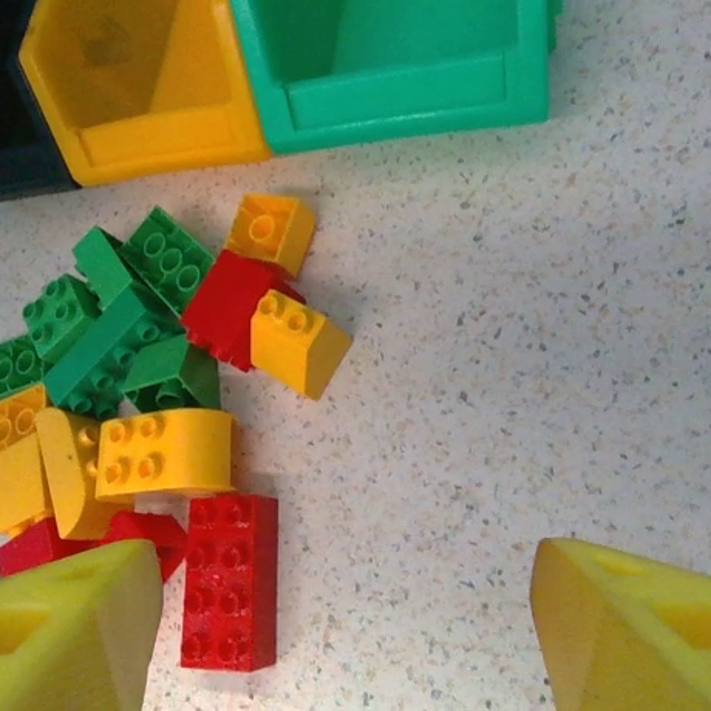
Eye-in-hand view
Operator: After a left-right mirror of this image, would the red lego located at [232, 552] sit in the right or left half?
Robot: right
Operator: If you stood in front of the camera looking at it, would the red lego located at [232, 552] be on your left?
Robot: no
